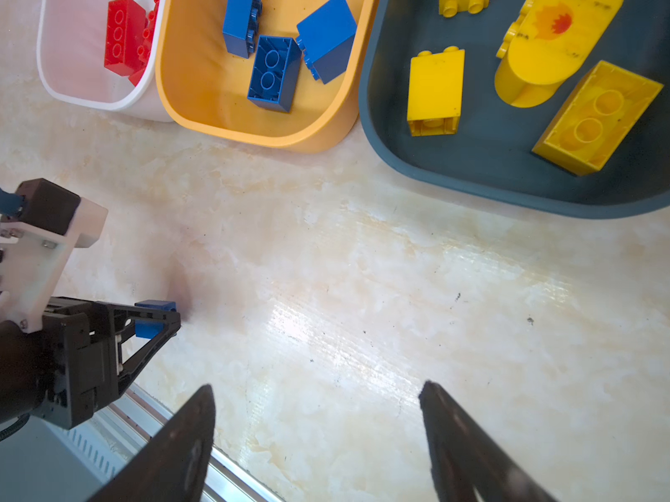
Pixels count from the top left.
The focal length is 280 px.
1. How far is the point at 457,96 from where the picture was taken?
17.5 cm
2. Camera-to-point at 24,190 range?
17.2 cm
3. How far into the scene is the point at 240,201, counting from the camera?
26.4 cm
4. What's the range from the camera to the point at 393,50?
18.2 cm
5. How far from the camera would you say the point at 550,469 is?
20.0 cm
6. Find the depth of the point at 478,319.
20.9 cm
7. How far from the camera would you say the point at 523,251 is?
20.0 cm
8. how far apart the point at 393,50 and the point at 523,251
15.3 cm
